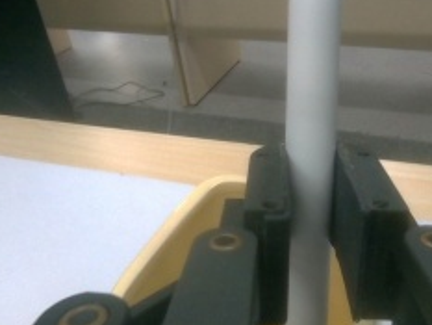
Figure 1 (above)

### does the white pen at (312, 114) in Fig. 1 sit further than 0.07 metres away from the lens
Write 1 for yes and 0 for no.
1

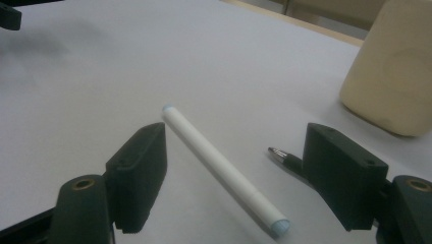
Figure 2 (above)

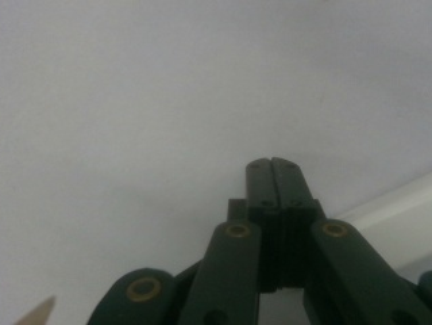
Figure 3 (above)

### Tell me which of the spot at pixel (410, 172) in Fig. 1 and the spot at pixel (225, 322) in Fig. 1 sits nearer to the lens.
Should be the spot at pixel (225, 322) in Fig. 1.

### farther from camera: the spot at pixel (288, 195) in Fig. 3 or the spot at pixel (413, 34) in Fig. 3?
The farther one is the spot at pixel (413, 34) in Fig. 3.

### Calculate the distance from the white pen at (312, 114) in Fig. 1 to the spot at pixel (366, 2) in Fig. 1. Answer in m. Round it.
Straight line: 1.4 metres.

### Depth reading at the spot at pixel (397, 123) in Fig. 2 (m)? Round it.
Somewhere near 0.2 metres.

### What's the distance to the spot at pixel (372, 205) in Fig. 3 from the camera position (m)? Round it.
It's roughly 0.1 metres from the lens.

